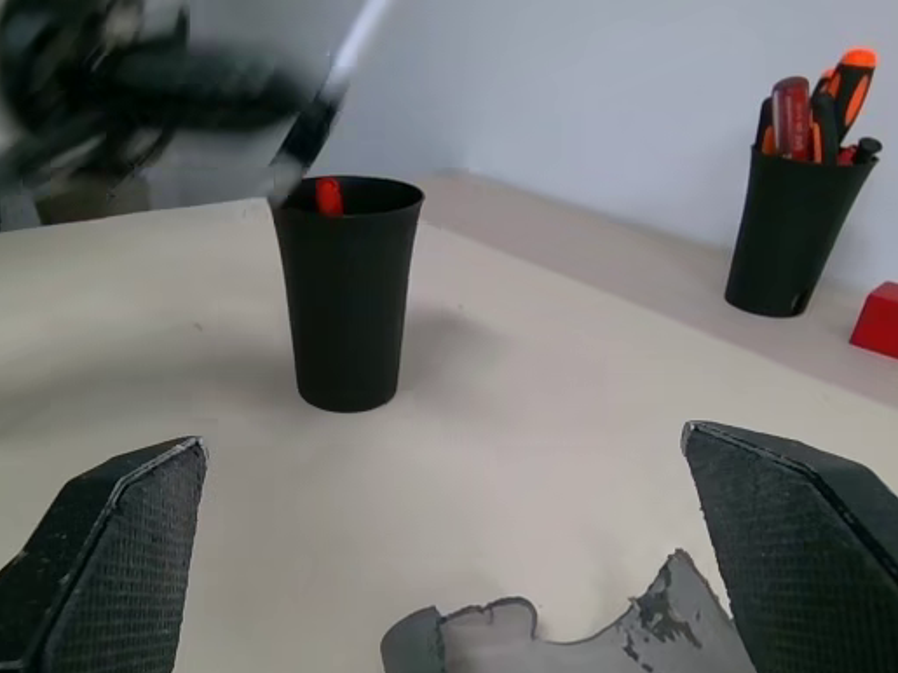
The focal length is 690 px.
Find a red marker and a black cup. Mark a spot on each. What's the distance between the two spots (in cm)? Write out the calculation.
Red marker: pixel (328, 196), depth ≈ 36.0 cm
Black cup: pixel (353, 297), depth ≈ 35.1 cm
Gap in the image plane ≈ 5.7 cm
Depth gap = 36.0 − 35.1 = 0.9 cm
Distance = √(gap in the image plane² + depth gap²) = √(5.7² + 0.9²) = 5.8 cm
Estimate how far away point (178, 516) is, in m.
0.09
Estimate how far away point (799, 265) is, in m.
0.51
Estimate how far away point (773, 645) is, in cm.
7.9
